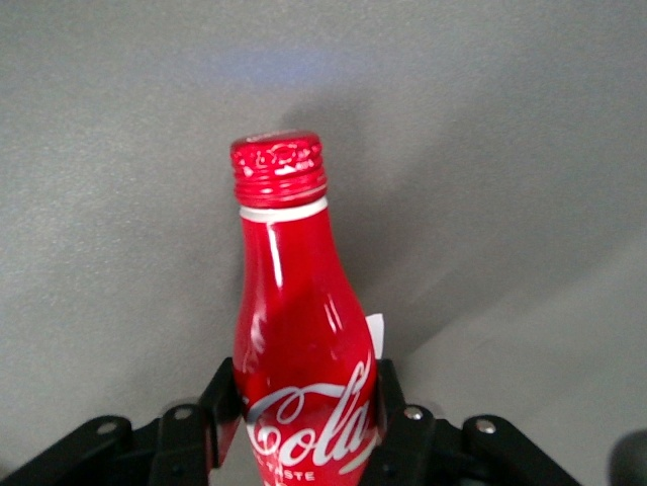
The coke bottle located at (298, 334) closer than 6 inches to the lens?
yes
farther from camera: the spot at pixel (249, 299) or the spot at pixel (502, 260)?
the spot at pixel (502, 260)
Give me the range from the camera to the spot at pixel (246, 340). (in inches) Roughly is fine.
about 5 inches
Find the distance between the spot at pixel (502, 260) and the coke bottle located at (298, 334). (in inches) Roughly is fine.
about 4 inches
